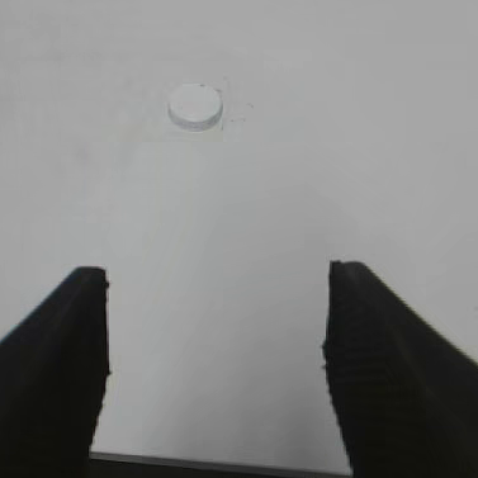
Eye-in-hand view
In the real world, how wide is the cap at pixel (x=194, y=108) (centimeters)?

3.9 cm

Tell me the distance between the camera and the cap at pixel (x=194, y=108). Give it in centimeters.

44.7 cm

